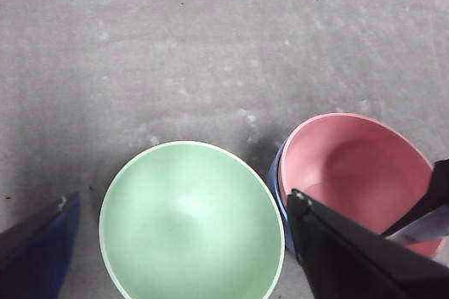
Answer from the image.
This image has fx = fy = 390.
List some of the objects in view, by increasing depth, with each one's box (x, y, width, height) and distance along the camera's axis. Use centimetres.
1. blue bowl: [266, 140, 30, 116], 36.1 cm
2. pink bowl: [278, 113, 166, 144], 41.4 cm

